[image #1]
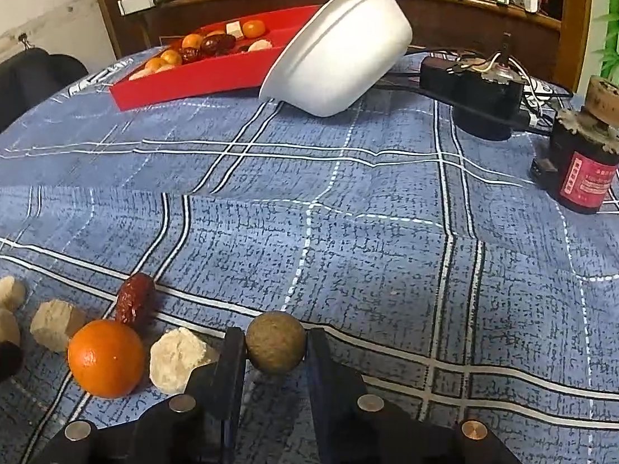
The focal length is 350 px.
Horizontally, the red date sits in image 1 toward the left.
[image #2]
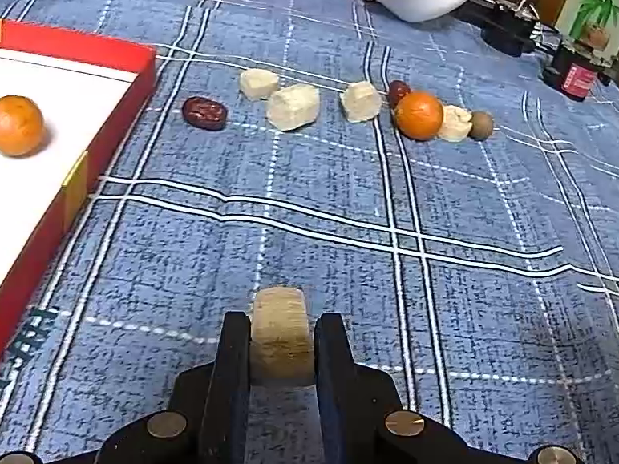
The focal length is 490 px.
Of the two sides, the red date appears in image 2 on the left.
